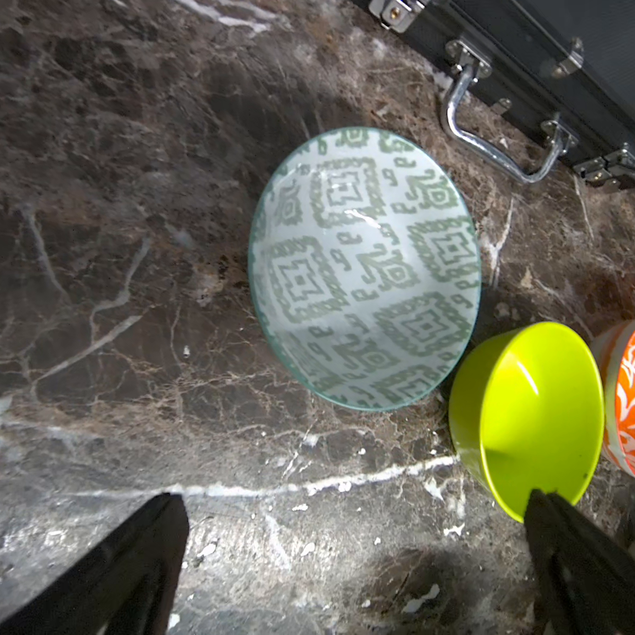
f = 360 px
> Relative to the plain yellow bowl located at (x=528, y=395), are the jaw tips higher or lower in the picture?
lower
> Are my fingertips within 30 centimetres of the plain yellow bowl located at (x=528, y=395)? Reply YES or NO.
YES
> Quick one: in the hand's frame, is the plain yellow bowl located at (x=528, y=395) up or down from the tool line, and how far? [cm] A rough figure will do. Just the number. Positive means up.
-8
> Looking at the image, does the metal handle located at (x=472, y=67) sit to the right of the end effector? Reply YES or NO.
YES
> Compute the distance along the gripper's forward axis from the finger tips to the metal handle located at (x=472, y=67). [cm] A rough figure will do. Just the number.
21
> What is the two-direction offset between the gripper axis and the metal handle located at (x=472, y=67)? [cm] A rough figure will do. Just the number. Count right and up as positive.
[8, 11]
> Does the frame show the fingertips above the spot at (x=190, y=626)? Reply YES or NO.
YES
